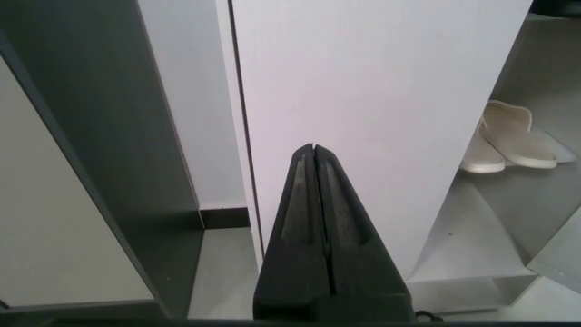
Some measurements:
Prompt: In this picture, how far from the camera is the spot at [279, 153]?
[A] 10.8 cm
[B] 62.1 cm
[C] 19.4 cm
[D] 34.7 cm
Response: [D] 34.7 cm

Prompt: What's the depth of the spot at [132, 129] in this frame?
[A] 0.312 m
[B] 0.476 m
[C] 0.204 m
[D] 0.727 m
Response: [B] 0.476 m

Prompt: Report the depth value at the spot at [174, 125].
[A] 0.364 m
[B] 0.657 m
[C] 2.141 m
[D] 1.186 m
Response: [B] 0.657 m

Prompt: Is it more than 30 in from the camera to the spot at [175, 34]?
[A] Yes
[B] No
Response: [B] No

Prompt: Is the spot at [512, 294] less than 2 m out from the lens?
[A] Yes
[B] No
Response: [A] Yes

